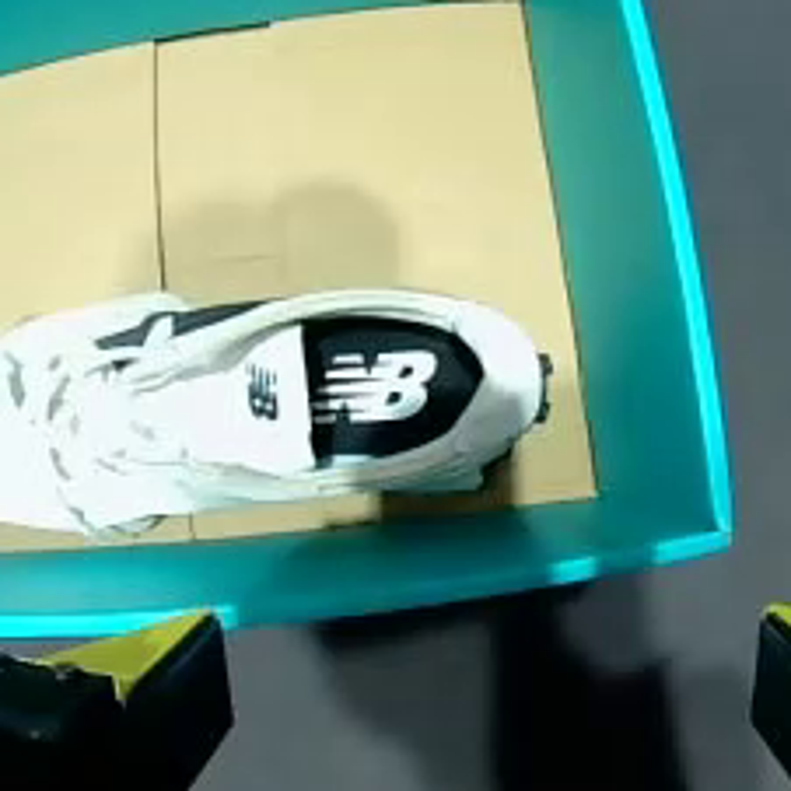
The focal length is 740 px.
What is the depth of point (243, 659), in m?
0.347
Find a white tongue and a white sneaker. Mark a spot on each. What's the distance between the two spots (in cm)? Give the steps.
White tongue: at (246, 411), depth ~ 26.2 cm
White sneaker: at (106, 418), depth ~ 26.6 cm
Difference across the image ~ 6.3 cm
Depth difference = 26.6 - 26.2 = 0.4 cm
Straight-line distance = sqrt(difference across the image**2 + depth difference**2) = sqrt(6.3**2 + 0.4**2) = 6.3 cm
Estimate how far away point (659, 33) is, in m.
0.422
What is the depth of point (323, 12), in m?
0.374
